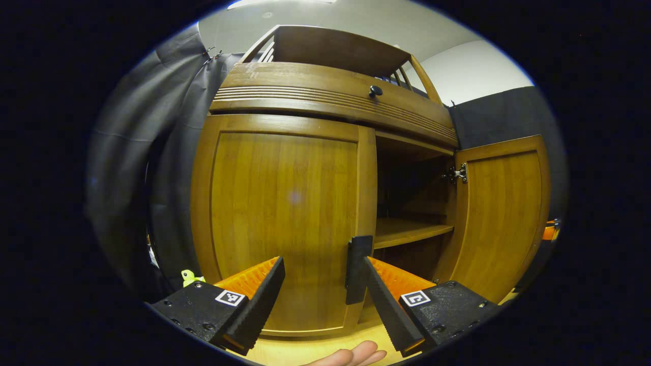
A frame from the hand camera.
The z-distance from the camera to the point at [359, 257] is 20.1 centimeters.
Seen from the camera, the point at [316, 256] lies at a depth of 21.3 centimeters.
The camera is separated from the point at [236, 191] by 18.8 centimeters.
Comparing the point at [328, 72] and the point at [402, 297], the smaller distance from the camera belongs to the point at [402, 297].
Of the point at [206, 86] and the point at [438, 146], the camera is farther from the point at [206, 86].
